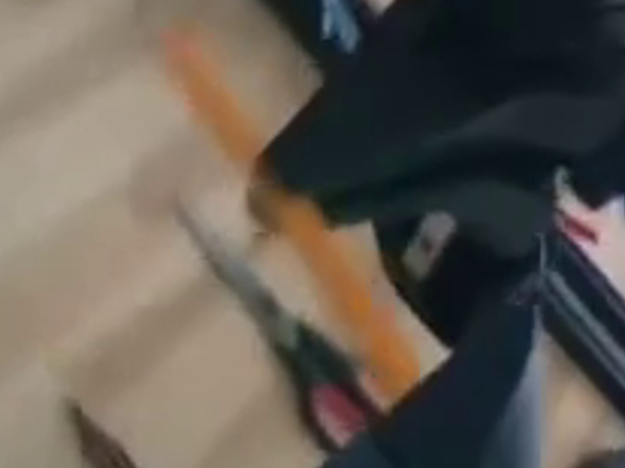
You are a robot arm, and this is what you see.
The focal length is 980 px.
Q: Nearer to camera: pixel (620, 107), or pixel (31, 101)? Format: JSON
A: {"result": "pixel (620, 107)"}
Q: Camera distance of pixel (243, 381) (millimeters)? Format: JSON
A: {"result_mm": 550}
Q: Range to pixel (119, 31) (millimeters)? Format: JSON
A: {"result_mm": 604}
